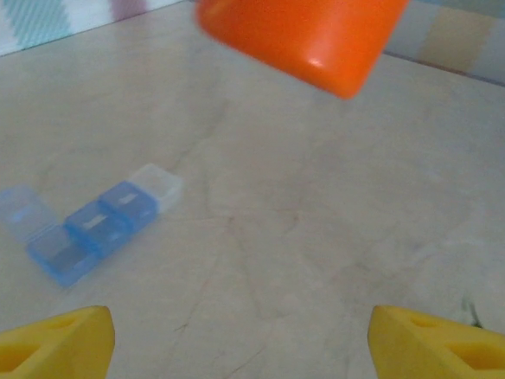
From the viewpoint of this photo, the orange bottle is eight centimetres away.
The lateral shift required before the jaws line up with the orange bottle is two centimetres right.
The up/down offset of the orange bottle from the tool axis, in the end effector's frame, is seven centimetres up.
